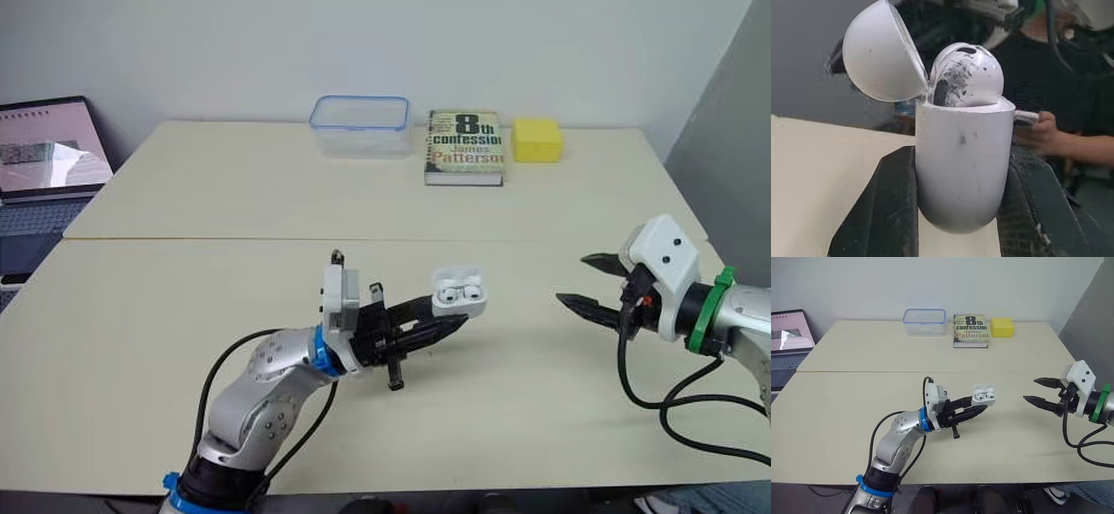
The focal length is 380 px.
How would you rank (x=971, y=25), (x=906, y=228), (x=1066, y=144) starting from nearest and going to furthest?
1. (x=906, y=228)
2. (x=971, y=25)
3. (x=1066, y=144)

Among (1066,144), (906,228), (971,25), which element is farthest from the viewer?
(1066,144)

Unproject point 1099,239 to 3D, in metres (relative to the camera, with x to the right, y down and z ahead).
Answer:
(0.027, 0.019, 0.064)

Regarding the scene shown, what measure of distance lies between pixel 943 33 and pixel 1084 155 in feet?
2.495

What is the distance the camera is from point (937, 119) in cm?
7.6

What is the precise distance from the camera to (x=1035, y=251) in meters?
0.064

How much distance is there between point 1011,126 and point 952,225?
2.5 centimetres

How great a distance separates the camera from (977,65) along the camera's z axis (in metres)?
0.077

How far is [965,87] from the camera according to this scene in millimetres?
76

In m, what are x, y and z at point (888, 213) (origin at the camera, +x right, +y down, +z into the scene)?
(-0.010, 0.016, 0.069)

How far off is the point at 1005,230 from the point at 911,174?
2.4cm

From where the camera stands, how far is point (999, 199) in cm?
8.0

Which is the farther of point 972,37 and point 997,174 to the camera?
point 972,37

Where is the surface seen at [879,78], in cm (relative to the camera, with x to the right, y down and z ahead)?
(-1.3, -1.0, 7.6)

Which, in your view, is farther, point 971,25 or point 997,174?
point 971,25

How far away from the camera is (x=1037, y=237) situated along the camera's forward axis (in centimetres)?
6.3

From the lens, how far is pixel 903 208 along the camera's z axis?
0.229 ft

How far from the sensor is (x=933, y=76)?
8.1 cm

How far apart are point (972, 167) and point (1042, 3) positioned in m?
0.208

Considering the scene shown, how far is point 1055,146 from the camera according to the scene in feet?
2.706

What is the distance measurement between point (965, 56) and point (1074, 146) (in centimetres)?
85.0
